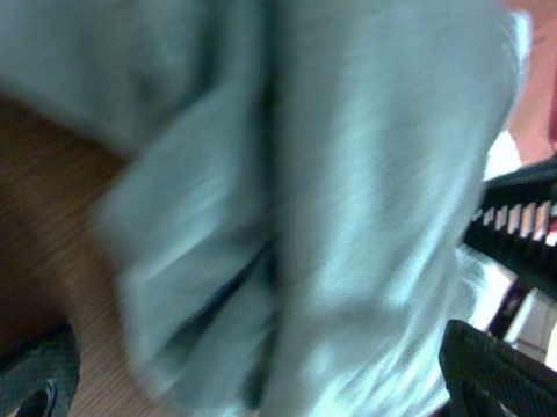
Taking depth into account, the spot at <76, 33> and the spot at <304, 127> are five centimetres apart.
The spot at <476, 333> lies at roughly eight centimetres from the camera.
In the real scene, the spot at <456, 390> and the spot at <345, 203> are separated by five centimetres, point to point.
